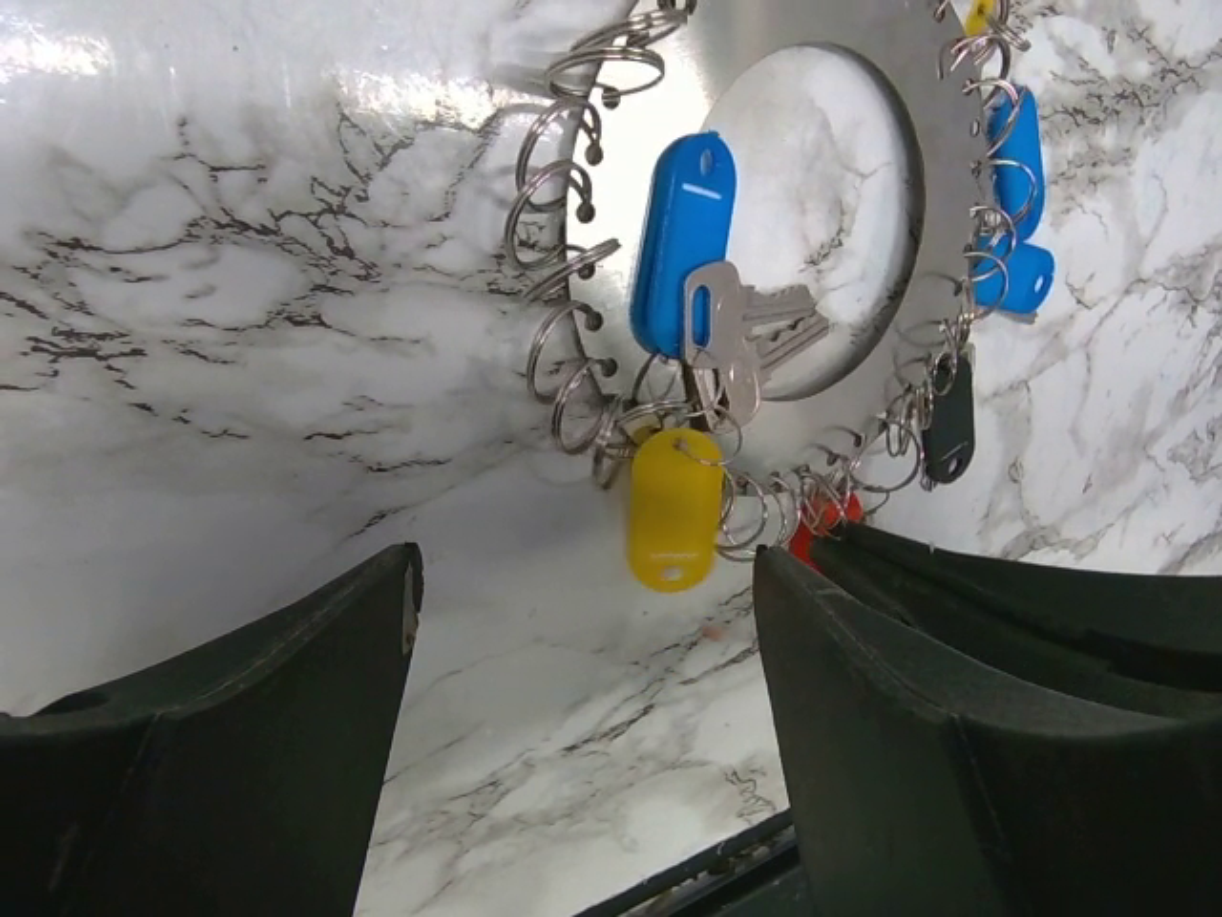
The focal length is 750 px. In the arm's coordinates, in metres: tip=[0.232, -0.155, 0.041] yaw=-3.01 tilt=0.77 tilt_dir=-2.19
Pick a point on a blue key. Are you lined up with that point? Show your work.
Blue key: at (694, 190)
Where the gripper would land if lowered straight down: (517, 513)
Offset right in the picture ≈ 0.040 m
Offset up in the picture ≈ 0.069 m
Picture right, in the arm's axes = (cos(yaw), sin(yaw)) = (cos(-3.01), sin(-3.01)) = (-0.991, -0.131)
Picture up, in the arm's axes = (-sin(yaw), cos(yaw)) = (0.131, -0.991)
Move = offset right × picture right + offset up × picture up = 0.040 × (-0.991, -0.131) + 0.069 × (0.131, -0.991) = (-0.031, -0.074) m
Target = tip + move = (0.232, -0.155) + (-0.031, -0.074) = (0.201, -0.229) m
Distance to move = √((-0.031)² + (-0.074)²) = 0.080 m
Lined up (within 0.02 m)? 0.080 ≥ 0.02, so no
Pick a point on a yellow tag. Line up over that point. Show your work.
Yellow tag: at (676, 491)
Where the gripper would land if lowered straight down: (517, 513)
Offset right in the picture ≈ 0.035 m
Offset up in the picture ≈ 0.002 m
Picture right, in the arm's axes = (cos(yaw), sin(yaw)) = (cos(-3.01), sin(-3.01)) = (-0.991, -0.131)
Picture up, in the arm's axes = (-sin(yaw), cos(yaw)) = (0.131, -0.991)
Move = offset right × picture right + offset up × picture up = 0.035 × (-0.991, -0.131) + 0.002 × (0.131, -0.991) = (-0.034, -0.007) m
Target = tip + move = (0.232, -0.155) + (-0.034, -0.007) = (0.198, -0.162) m
Distance to move = √((-0.034)² + (-0.007)²) = 0.035 m
Already lined up (within 0.02 m)? 0.035 ≥ 0.02, so no
